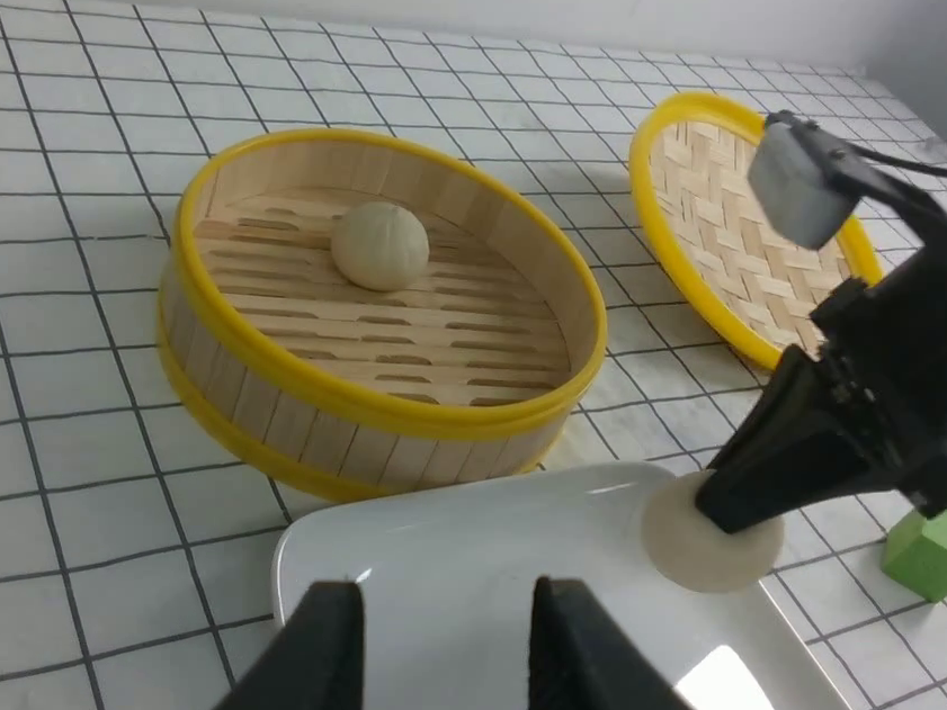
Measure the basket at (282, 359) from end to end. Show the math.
Actual span ~ 19.6 cm
Endpoints: (171, 254), (582, 391)
Span in the image = sqrt((582 - 171)**2 + (391 - 254)**2) = 433 px
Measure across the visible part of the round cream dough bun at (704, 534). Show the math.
Actual span ~ 5.8 cm
Endpoints: (648, 498), (765, 574)
Span in the image = sqrt((765 - 648)**2 + (574 - 498)**2) = 140 px
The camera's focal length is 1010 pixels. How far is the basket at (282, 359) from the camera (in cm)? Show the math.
Depth = focal length * actual span / span in the image = 1010 * 19.6 / 433 = 45.7 cm
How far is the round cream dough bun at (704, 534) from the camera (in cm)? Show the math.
Depth = focal length * actual span / span in the image = 1010 * 5.8 / 140 = 41.8 cm
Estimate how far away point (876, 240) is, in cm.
82.3
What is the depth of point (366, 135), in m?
0.57
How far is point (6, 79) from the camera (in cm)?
59.6
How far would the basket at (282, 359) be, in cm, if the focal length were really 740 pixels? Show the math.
Depth = focal length * actual span / span in the image = 740 * 19.6 / 433 = 33.5 cm
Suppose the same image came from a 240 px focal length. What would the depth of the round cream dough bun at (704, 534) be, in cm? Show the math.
Depth = focal length * actual span / span in the image = 240 * 5.8 / 140 = 9.9 cm
